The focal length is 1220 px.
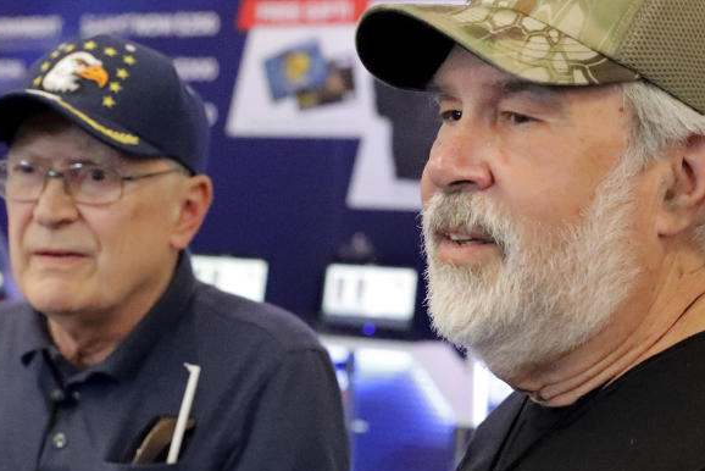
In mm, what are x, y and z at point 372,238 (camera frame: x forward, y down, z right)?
(6130, 15, 102)

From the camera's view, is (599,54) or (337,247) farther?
(337,247)

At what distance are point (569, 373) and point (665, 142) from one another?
0.74 feet

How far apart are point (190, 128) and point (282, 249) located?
15.3 feet

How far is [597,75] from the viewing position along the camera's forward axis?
3.29 ft

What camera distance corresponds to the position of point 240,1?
6629 mm

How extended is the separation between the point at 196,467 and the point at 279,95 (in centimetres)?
499

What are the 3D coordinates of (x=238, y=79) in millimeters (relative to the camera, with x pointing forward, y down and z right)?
(6586, -841, -616)

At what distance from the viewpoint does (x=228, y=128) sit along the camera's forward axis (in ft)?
21.6

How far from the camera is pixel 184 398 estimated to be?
5.23ft

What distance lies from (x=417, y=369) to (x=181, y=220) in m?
3.77

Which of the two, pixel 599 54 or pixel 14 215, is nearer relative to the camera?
pixel 599 54

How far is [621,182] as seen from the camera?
104cm

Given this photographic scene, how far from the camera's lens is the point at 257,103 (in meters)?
6.50

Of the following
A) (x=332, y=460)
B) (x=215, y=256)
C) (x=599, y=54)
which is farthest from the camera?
(x=215, y=256)

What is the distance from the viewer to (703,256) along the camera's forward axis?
110 centimetres

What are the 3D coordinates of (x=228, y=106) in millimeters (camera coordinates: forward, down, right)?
(6594, -697, -669)

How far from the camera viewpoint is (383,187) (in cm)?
610

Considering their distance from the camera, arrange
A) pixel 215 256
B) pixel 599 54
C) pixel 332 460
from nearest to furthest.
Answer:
1. pixel 599 54
2. pixel 332 460
3. pixel 215 256

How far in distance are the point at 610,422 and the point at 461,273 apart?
0.19 metres

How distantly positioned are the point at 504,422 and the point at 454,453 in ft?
13.3

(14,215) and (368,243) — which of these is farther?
(368,243)

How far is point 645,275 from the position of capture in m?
1.06
